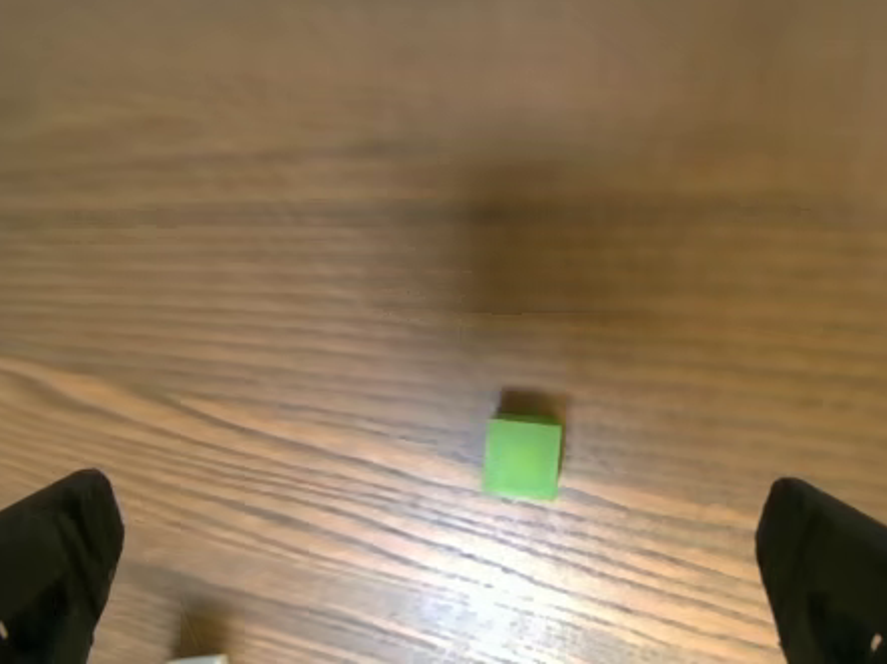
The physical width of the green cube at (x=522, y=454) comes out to 1.1 inches.
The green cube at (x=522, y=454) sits 9.5 inches from the camera.
